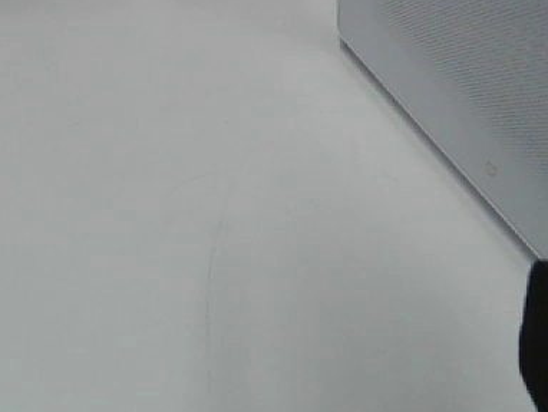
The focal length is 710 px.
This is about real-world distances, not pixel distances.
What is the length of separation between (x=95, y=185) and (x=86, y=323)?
0.104 m

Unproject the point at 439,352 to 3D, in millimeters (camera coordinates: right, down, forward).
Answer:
(88, 78, 387)

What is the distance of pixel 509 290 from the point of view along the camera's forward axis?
0.410 metres

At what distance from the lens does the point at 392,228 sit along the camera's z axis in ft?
1.441

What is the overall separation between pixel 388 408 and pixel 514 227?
13.9cm

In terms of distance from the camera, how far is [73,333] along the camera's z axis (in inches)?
15.80

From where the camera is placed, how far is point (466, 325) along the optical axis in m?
0.397

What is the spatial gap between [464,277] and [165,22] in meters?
0.323

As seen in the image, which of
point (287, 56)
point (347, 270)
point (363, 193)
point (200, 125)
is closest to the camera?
point (347, 270)

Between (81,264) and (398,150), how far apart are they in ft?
0.722

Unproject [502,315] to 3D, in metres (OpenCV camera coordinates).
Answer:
(0.126, 0.060, 0.400)

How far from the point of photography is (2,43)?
22.52 inches

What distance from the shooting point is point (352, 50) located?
0.544 m

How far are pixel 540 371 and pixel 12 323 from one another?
0.349m

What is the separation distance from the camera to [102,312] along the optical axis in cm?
40.9

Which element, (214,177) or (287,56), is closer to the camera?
(214,177)

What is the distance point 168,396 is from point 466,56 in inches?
9.82

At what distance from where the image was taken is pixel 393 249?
430mm

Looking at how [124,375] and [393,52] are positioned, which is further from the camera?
[393,52]

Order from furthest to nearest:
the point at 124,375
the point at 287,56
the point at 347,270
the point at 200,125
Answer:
the point at 287,56
the point at 200,125
the point at 347,270
the point at 124,375

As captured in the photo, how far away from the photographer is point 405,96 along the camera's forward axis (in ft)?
1.618

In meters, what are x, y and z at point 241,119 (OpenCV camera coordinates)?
(-0.023, -0.062, 0.504)

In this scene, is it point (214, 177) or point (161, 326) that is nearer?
point (161, 326)
